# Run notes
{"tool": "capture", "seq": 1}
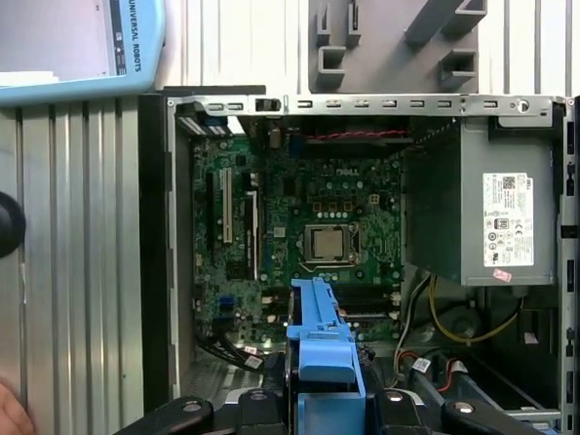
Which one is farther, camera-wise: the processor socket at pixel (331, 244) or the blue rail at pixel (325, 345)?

the processor socket

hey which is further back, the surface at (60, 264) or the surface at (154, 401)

the surface at (60, 264)

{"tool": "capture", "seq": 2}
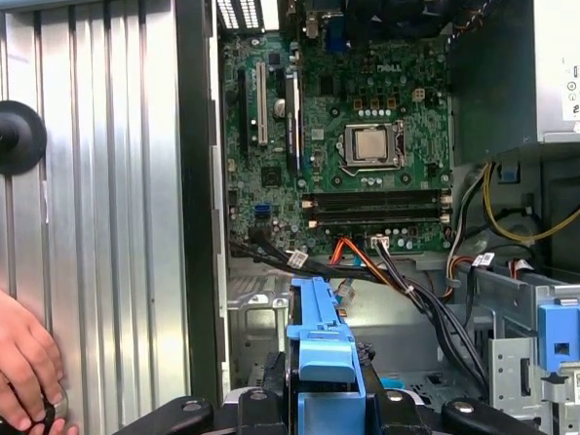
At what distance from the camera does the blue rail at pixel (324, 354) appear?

12.4 centimetres

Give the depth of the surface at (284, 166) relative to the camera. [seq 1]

45.2 centimetres

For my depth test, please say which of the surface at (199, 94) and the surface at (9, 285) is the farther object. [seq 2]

the surface at (9, 285)

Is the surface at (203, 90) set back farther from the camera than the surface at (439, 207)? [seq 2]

no

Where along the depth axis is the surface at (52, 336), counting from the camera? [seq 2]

44.1 centimetres

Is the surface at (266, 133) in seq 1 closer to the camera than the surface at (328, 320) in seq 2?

no

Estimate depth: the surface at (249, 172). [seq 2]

41.7 centimetres

